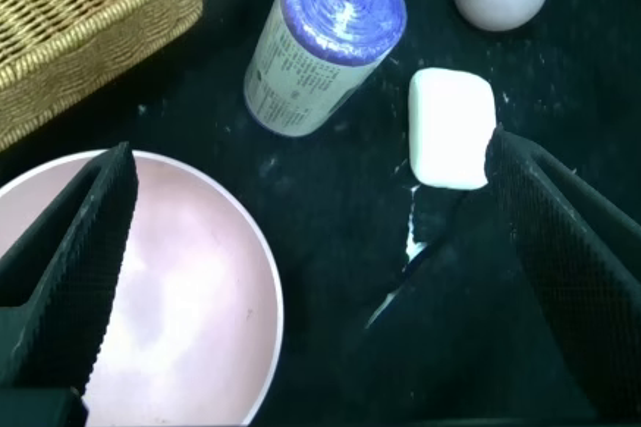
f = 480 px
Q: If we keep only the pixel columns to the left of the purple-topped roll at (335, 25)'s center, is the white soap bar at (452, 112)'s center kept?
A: no
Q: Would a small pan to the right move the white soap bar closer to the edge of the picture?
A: no
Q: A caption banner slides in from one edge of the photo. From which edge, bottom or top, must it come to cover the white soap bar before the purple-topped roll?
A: bottom
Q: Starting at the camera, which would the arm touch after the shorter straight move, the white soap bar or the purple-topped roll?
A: the purple-topped roll
